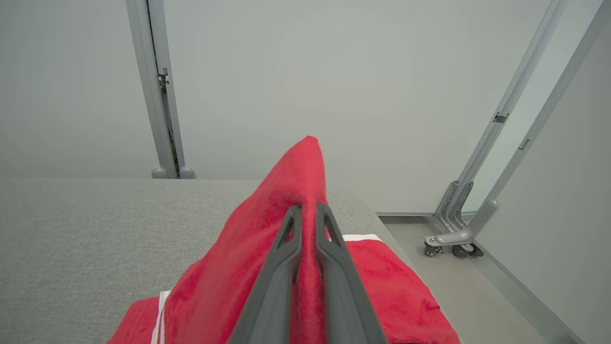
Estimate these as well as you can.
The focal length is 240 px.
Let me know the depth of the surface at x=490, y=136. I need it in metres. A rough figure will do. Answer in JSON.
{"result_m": 0.78}

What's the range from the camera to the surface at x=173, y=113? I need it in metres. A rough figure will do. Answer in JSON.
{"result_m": 0.59}

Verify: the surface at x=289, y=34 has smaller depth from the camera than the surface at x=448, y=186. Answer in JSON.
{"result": true}

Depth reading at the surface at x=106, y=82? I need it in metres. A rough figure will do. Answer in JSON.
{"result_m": 0.52}

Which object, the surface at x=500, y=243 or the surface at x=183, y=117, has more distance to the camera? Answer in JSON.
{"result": "surface at x=500, y=243"}

